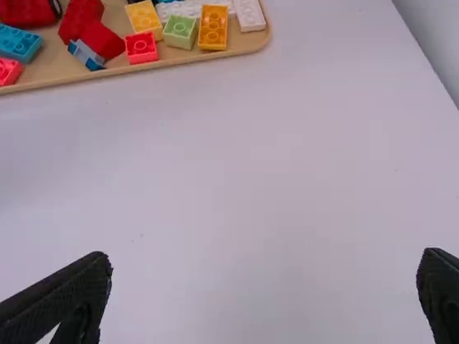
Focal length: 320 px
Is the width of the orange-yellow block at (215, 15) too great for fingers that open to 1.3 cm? Yes
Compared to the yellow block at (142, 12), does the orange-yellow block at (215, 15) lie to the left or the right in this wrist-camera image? Right
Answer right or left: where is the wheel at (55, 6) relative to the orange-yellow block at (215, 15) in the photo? Left
